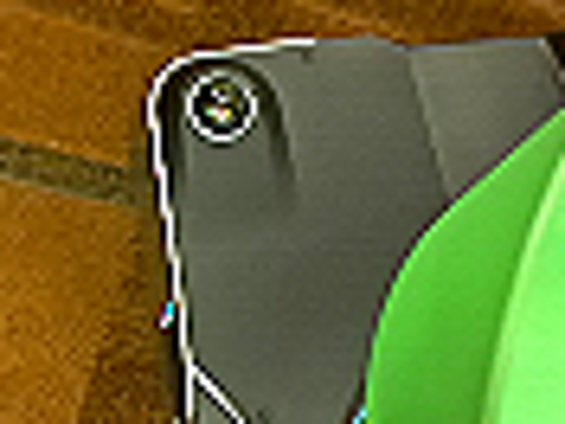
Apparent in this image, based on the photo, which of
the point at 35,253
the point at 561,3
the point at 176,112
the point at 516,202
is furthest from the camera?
the point at 561,3

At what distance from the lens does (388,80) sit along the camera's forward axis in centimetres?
50.2

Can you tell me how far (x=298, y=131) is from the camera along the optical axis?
1.548ft

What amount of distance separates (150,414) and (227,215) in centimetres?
36.2

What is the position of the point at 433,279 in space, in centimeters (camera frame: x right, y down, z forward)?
(3.7, 1.6, 14.1)

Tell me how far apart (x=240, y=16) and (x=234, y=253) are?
478 mm

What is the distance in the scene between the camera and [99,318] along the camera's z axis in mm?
702

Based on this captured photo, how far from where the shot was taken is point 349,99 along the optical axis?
1.605 feet

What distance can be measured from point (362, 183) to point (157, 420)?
16.27 inches

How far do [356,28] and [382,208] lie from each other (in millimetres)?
461

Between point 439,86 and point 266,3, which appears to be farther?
point 266,3

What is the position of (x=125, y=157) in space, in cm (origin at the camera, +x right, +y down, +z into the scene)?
(-19.8, -6.9, 74.0)

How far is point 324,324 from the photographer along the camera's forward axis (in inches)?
16.65

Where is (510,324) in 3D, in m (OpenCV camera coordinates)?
(0.042, 0.021, 0.105)

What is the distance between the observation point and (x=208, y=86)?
46.8cm

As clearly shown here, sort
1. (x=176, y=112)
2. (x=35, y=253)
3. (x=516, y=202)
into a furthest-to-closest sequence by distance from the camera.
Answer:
(x=35, y=253)
(x=176, y=112)
(x=516, y=202)

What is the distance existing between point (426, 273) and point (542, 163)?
0.040 metres

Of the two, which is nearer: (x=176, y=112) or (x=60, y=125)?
(x=176, y=112)

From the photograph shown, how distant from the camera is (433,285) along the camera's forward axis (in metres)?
0.139

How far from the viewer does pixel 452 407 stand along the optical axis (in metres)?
0.112

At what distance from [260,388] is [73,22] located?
0.569 m

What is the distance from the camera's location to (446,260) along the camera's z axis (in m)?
0.140

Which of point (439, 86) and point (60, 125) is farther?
point (60, 125)
